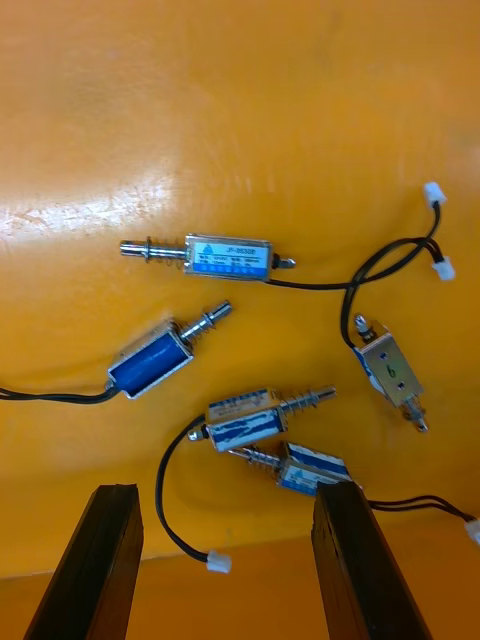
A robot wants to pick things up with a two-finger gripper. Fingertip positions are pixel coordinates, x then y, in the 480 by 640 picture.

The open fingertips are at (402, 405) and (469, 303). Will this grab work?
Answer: No

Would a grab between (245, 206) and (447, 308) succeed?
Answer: Yes

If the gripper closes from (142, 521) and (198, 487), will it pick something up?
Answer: Yes

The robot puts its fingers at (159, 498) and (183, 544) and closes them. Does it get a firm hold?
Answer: No

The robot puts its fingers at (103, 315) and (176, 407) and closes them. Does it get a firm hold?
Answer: Yes

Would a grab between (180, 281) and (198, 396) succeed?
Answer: No

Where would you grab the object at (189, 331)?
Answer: [[111, 322], [168, 402]]

